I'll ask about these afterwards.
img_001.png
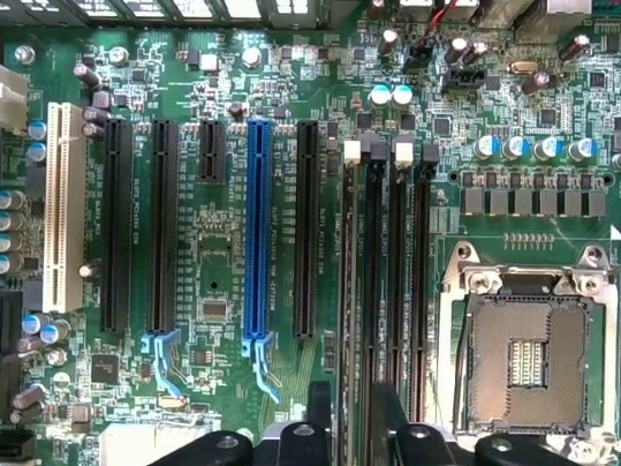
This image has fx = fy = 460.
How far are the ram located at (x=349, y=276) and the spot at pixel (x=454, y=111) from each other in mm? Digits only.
85
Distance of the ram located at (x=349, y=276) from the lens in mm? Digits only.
195
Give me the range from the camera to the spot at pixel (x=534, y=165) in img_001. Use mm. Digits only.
194
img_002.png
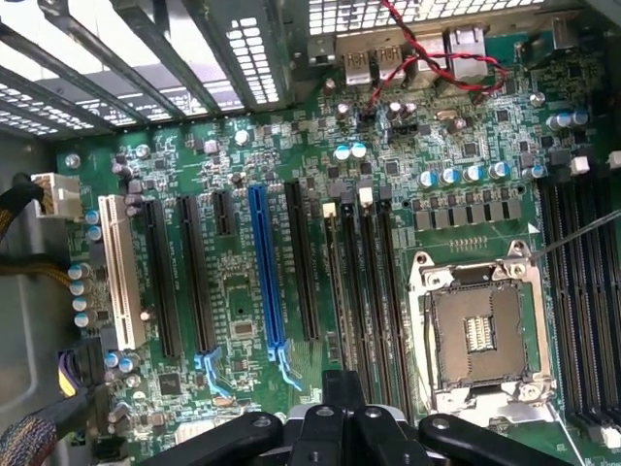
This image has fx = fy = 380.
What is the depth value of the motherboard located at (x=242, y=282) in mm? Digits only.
224
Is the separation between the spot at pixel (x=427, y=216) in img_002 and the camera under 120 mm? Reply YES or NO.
NO.
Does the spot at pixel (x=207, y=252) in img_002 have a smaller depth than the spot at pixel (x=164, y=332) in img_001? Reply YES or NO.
NO.
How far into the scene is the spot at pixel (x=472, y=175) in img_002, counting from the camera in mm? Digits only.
212
